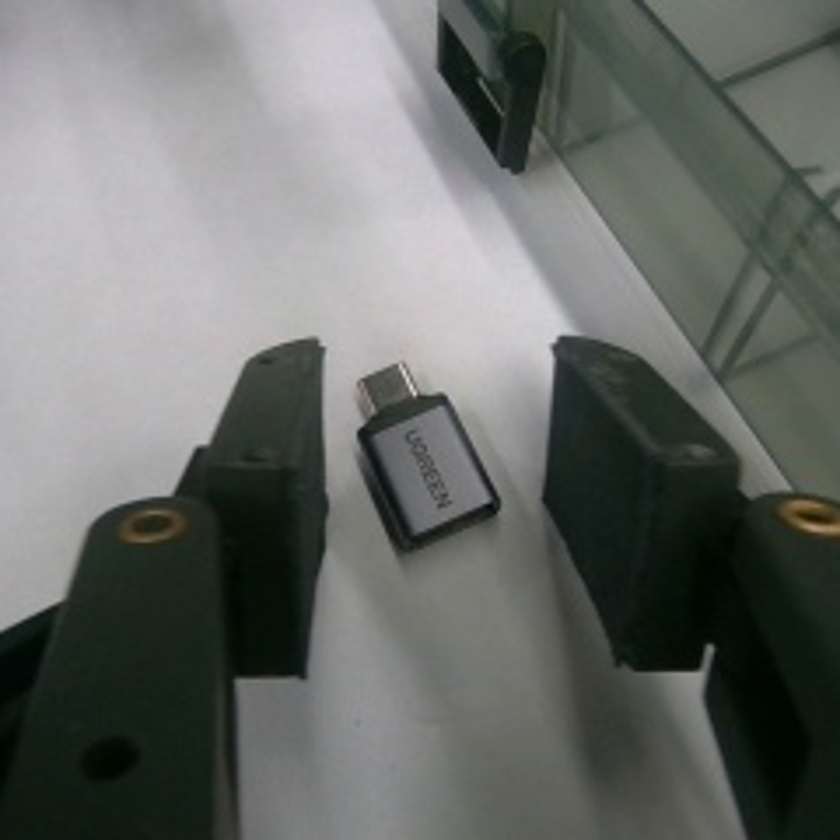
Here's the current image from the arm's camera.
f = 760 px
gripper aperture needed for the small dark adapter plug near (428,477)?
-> 1.4 centimetres.
